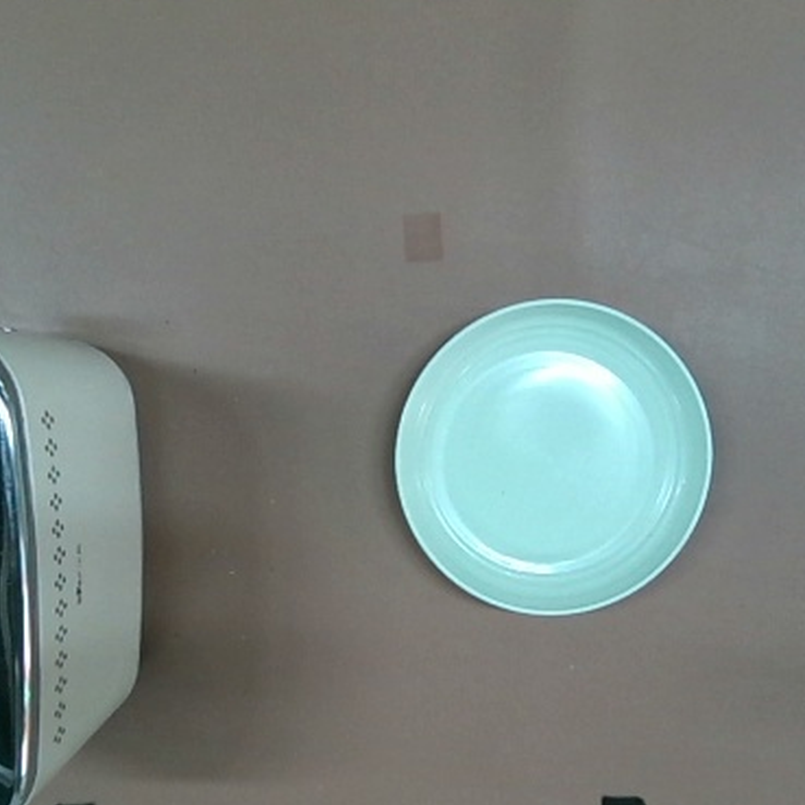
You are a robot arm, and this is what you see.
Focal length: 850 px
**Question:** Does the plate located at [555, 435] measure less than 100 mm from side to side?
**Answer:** no

